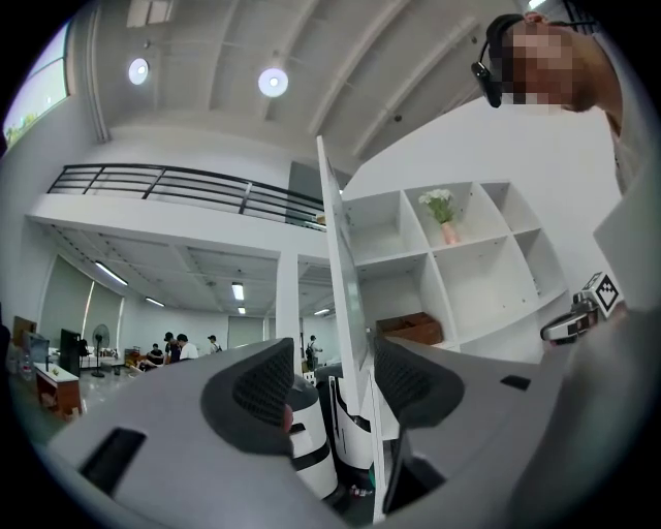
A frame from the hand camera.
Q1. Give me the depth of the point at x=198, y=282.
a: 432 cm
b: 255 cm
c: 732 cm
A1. b

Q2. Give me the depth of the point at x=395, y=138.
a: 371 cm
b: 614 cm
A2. a

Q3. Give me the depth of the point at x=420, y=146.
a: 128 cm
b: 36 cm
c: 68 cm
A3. a

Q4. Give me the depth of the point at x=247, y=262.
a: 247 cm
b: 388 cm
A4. a

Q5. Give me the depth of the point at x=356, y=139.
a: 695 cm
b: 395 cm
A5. b

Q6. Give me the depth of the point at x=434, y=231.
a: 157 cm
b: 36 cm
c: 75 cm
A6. c

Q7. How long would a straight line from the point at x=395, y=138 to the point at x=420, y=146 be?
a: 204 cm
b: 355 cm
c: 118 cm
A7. b

